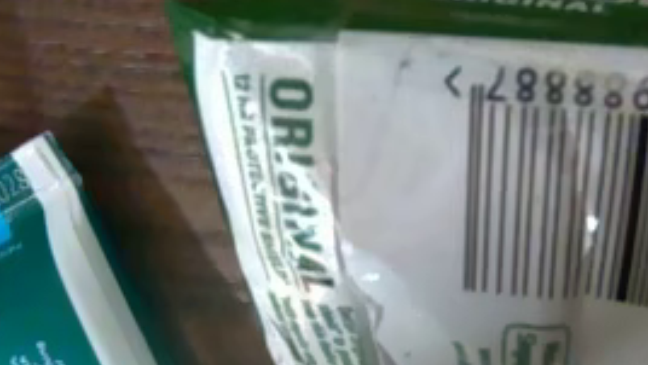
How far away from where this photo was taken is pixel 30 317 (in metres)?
0.109

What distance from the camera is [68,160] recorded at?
0.113 m

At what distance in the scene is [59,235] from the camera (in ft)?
0.353

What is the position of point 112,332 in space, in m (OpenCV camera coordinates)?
(-0.027, 0.020, 0.108)

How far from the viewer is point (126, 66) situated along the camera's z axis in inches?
4.16

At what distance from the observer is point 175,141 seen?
0.348 feet

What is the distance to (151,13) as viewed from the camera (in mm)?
102

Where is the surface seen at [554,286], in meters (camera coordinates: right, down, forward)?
(0.017, 0.008, 0.056)

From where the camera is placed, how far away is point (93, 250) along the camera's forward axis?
10.8cm

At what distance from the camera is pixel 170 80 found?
104mm

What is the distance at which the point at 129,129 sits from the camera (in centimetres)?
10.8

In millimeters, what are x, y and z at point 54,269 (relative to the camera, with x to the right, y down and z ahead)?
(-34, 12, 108)
